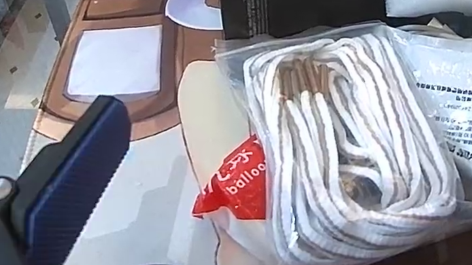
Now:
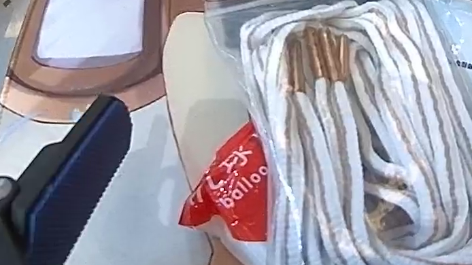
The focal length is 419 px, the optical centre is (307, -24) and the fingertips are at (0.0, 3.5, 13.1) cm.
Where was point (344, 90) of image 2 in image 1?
[323, 99]
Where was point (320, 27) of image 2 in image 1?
[305, 58]
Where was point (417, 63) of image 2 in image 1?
[379, 77]
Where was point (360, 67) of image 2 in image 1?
[337, 87]
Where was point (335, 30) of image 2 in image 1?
[317, 61]
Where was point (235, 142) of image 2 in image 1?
[239, 148]
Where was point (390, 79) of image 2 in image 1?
[358, 90]
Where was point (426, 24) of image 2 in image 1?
[388, 52]
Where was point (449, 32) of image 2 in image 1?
[410, 61]
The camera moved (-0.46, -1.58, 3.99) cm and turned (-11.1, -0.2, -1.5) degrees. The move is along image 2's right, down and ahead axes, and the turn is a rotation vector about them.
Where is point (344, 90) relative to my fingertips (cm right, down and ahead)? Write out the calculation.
Same point in image 1: (323, 99)
Lens distortion: small
Corrected for the turn = (323, 99) rotated by (11.1, 0.2, 1.5) degrees = (322, 15)
Shift in y = 15 - 90 = -75 px
Pixels from centre = 15 - (-24) = 39 px
Depth = (focal length * move down - pixels from centre * move ahead) / shift = (419 * (-1.58) - 39 * 3.99) / (-75) = (-662.02 - 155.61) / (-75) = -817.63 / (-75) = 10.9 cm
Right of the camera = (x - centre x) * depth / focal length = (344 - 307) * 10.9 / 419 = 1.0 cm
Down from the camera = (y - centre y) * depth / focal length = (90 - (-24)) * 10.9 / 419 = 3.0 cm
Offset = (right, down, depth) - fingertips = (1.0, 3.0, 10.9) - (0.0, 3.5, 13.1) = (1.0, -0.5, -2.2) cm
Is that point where the fingertips would close? yes
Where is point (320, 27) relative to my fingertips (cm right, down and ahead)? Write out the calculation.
Same point in image 1: (305, 58)
Lens distortion: small
Corrected for the turn = (305, 58) rotated by (11.1, 0.2, 1.5) degrees = (305, -24)
Shift in y = -24 - 27 = -51 px
Pixels from centre = -24 - (-24) = 0 px
Depth = (focal length * move down - pixels from centre * move ahead) / shift = (419 * (-1.58) - 0 * 3.99) / (-51) = (-662.02 - 0) / (-51) = -662.02 / (-51) = 13.0 cm
Right of the camera = (x - centre x) * depth / focal length = (320 - 307) * 13.0 / 419 = 0.4 cm
Down from the camera = (y - centre y) * depth / focal length = (27 - (-24)) * 13.0 / 419 = 1.6 cm
Offset = (right, down, depth) - fingertips = (0.4, 1.6, 13.0) - (0.0, 3.5, 13.1) = (0.4, -1.9, -0.1) cm
Is that point where the fingertips would close? no
